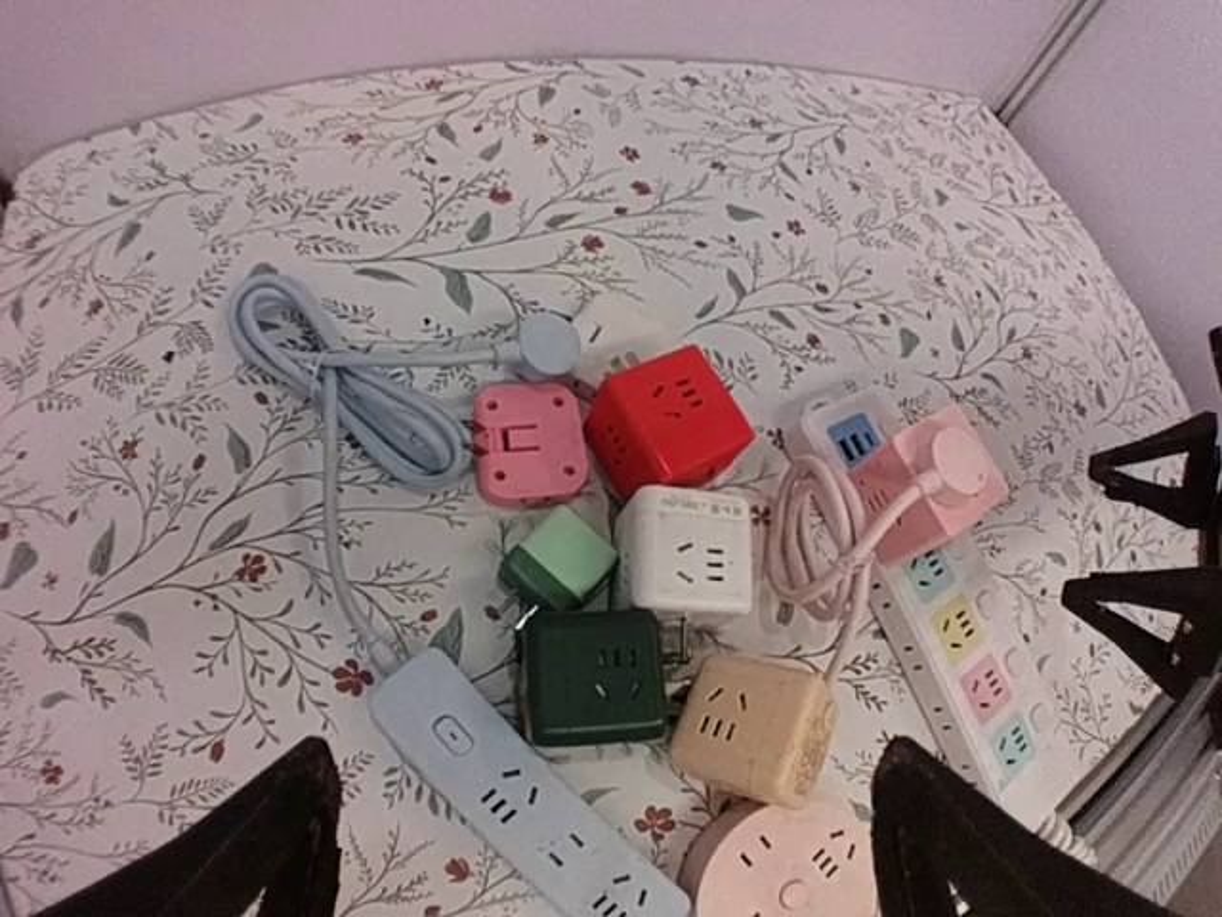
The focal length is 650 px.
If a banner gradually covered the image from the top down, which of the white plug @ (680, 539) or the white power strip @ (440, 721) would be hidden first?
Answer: The white plug.
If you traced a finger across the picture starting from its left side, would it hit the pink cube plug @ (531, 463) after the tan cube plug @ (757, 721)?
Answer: No.
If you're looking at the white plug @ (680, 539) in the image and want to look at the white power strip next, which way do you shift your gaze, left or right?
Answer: Left.
